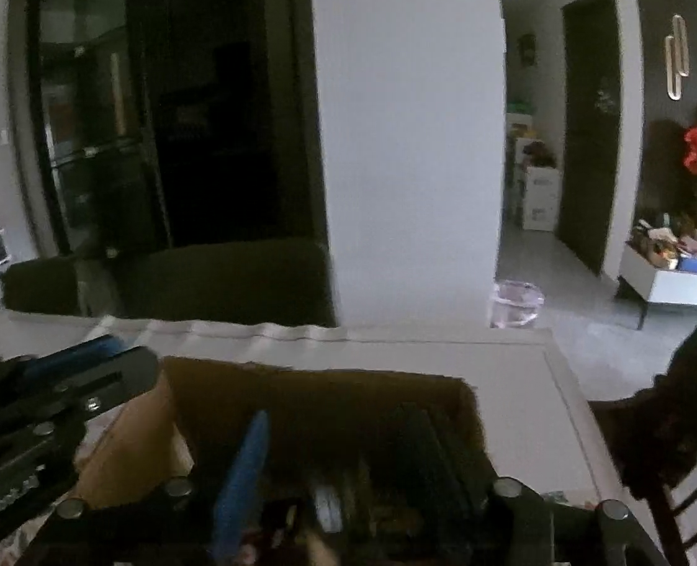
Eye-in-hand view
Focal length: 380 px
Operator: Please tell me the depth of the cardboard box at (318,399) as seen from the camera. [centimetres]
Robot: 25.8cm
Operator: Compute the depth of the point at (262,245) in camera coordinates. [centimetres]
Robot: 63.6cm
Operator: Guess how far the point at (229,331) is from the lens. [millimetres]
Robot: 580mm
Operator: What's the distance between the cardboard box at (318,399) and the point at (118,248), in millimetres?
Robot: 1740mm
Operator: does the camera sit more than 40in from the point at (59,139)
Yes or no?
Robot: yes
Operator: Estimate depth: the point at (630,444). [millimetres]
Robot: 403mm
